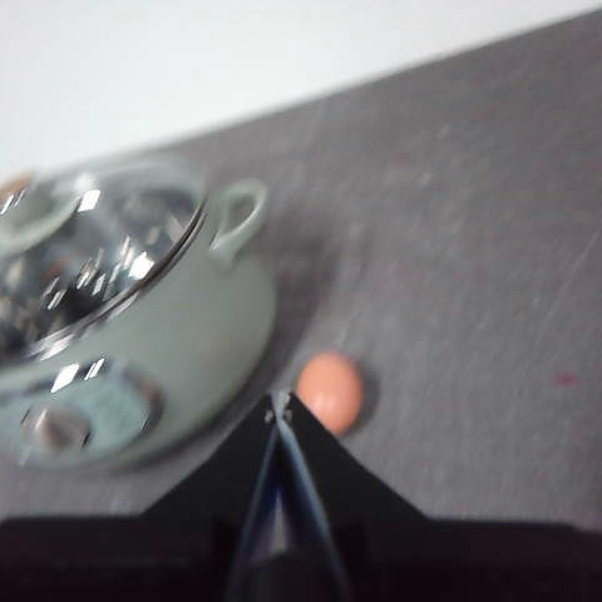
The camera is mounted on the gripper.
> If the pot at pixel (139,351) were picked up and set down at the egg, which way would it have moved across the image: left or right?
Right
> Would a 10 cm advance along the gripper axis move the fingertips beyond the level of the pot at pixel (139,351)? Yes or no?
No
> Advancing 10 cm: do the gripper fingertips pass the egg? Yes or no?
No
